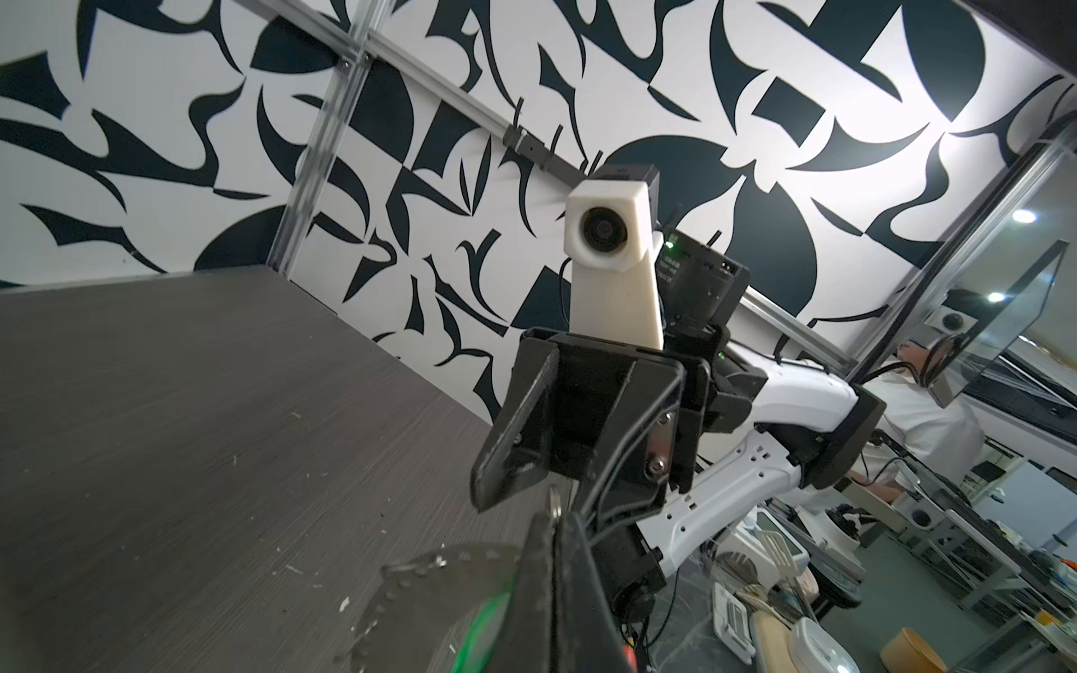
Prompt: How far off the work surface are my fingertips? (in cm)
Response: 33.5 centimetres

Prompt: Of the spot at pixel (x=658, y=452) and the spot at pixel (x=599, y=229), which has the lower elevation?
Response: The spot at pixel (x=658, y=452)

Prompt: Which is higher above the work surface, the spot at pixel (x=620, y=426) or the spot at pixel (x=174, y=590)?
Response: The spot at pixel (x=620, y=426)

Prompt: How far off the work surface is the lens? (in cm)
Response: 40.1 centimetres

